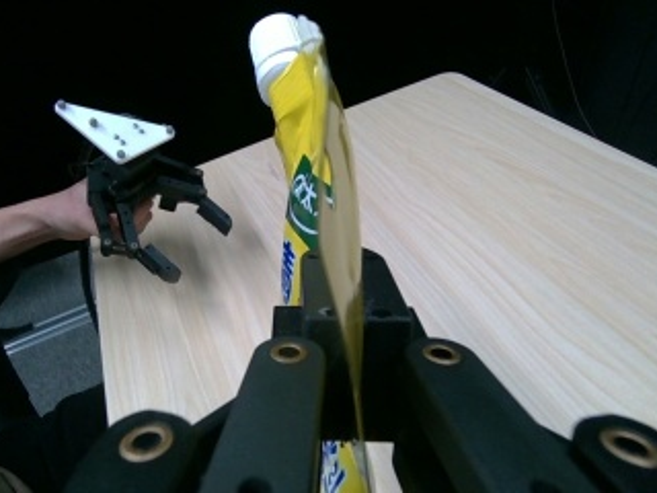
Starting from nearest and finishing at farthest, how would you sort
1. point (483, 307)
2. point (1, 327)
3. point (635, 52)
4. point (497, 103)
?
point (483, 307) < point (497, 103) < point (635, 52) < point (1, 327)

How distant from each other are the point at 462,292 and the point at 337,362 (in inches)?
14.12

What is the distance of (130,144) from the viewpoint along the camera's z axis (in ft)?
1.209

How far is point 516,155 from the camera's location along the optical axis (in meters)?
0.550

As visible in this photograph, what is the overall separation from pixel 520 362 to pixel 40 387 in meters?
1.309

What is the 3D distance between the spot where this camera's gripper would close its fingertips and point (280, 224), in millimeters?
413

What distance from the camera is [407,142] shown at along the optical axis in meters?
0.604

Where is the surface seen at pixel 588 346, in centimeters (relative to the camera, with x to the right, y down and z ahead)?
(20.1, 7.8, 36.4)

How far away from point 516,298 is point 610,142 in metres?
1.312

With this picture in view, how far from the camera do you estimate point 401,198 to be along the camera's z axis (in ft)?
1.712

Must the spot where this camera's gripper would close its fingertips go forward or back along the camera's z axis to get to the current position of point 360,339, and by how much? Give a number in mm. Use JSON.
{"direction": "back", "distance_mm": 34}

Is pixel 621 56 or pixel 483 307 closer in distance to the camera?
pixel 483 307

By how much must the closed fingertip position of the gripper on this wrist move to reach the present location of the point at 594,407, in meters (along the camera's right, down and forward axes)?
(0.187, 0.107, 0.217)

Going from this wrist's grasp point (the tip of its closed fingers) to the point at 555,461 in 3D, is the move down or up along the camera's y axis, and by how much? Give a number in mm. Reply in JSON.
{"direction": "down", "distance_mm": 17}

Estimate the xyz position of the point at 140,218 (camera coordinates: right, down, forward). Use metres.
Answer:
(-0.189, -0.028, 0.434)

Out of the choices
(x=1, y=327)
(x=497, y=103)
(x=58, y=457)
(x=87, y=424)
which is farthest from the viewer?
(x=1, y=327)

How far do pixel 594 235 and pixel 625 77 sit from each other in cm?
115.3

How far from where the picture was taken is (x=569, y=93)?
4.864 feet

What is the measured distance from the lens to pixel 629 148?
4.613 ft

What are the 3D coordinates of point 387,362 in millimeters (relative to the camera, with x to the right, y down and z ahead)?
(10, 20, 79)

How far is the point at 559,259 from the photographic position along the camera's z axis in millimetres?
428

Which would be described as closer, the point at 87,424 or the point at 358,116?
the point at 87,424

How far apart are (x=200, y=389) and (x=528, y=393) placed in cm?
26.2

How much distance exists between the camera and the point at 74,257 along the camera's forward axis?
1.556m

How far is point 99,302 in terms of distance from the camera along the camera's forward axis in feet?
1.538

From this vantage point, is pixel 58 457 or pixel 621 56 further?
pixel 621 56

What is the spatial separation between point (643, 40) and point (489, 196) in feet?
3.615
